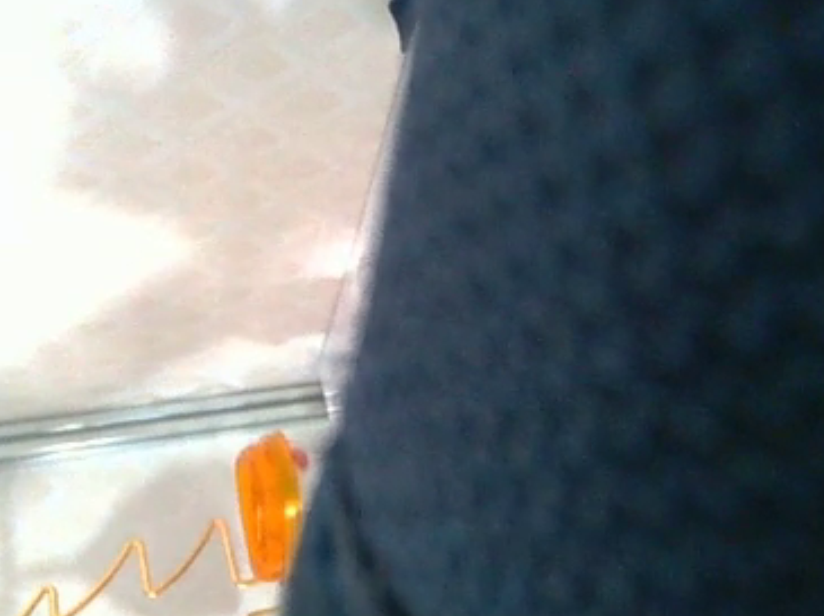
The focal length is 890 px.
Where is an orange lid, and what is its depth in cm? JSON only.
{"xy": [269, 499], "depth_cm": 52.6}
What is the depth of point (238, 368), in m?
0.842
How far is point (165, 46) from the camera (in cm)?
46.5
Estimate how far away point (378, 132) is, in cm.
58.1
